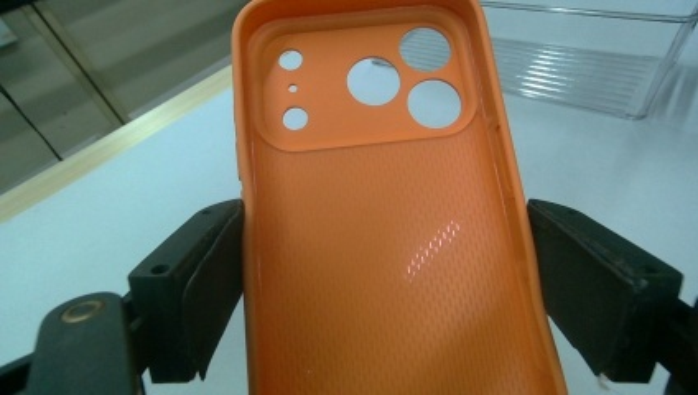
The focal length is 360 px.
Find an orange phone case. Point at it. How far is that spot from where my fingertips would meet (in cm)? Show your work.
Where the fingertips would meet: at (380, 221), depth ≈ 11.4 cm
Orange phone case: at (394, 302), depth ≈ 8.8 cm
Ahead = object depth − fingertip depth = 8.8 − 11.4 = -2.6 cm
Right of the fingertips ≈ 0.1 cm
Down from the fingertips ≈ 1.8 cm
Straight-line distance = √(ahead² + right² + down²) = √((-2.6)² + 0.1² + 1.8²) = 3.2 cm
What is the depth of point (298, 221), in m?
0.093
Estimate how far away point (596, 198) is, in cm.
21.9
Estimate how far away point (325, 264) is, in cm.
9.1
